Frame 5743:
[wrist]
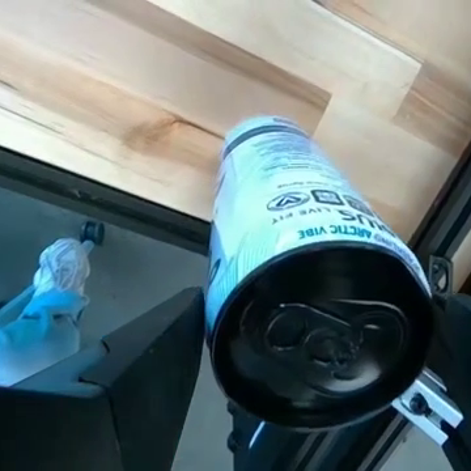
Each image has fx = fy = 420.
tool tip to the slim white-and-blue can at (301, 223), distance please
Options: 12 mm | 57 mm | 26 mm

26 mm

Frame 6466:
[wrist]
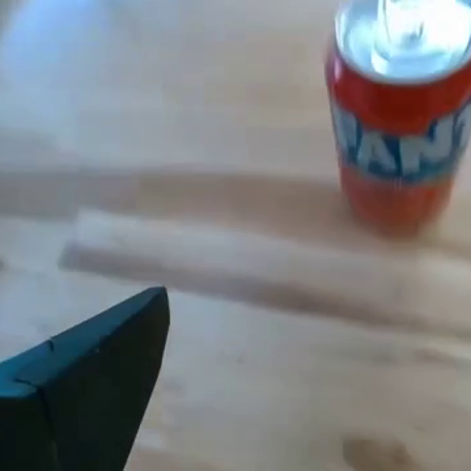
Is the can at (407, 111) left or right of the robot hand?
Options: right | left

right

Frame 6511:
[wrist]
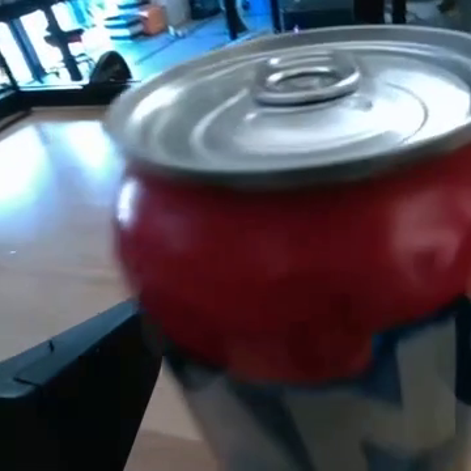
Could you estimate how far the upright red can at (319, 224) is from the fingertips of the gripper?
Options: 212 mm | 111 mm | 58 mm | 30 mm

58 mm

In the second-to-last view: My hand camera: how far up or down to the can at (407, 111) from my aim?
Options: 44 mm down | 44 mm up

44 mm up

